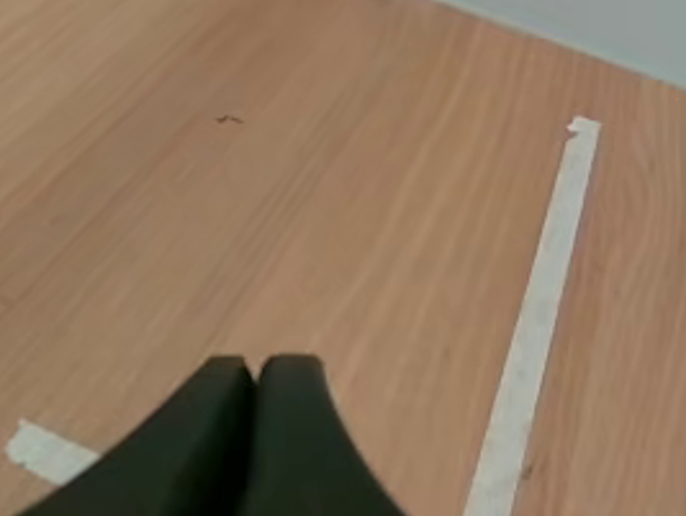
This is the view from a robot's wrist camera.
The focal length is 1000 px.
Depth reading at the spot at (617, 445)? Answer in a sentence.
Its depth is about 29.6 cm.
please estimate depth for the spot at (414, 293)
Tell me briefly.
Depth: 32.4 cm.
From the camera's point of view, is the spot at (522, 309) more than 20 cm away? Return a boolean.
True
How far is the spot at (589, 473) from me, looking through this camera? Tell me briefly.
Roughly 28.7 cm from the viewpoint.
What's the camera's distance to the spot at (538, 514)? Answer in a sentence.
Its depth is about 27.4 cm.
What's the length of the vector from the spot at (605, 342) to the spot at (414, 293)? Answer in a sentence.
That's roughly 6.4 cm.
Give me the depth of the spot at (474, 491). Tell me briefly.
Approximately 27.5 cm.
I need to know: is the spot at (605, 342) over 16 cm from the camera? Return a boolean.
True
